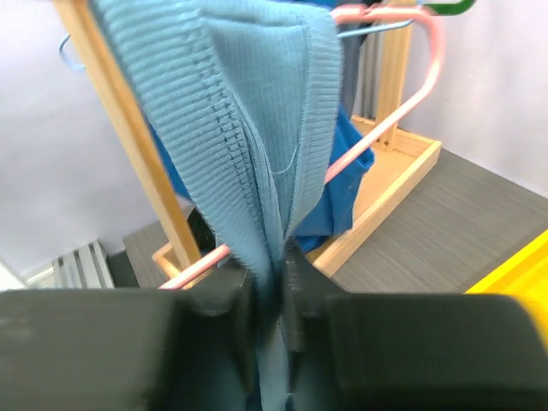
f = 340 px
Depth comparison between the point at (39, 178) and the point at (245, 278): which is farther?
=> the point at (39, 178)
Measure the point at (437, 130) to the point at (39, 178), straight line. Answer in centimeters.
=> 80.9 centimetres
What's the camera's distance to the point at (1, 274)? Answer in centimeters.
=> 36.3 centimetres
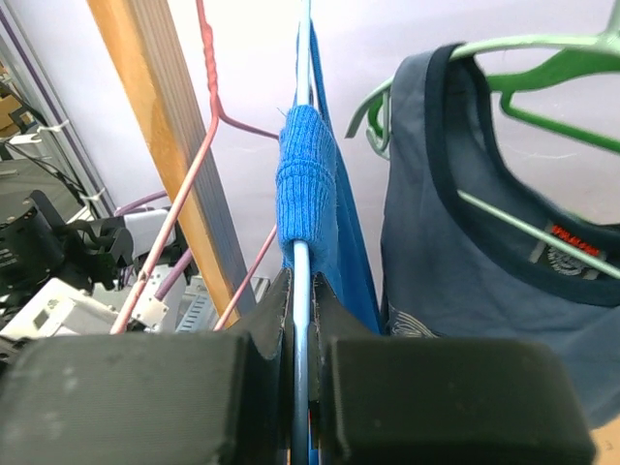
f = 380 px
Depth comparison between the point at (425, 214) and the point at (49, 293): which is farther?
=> the point at (425, 214)
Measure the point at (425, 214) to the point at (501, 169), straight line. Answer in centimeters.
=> 6.3 centimetres
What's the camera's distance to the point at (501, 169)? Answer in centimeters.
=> 26.2 centimetres
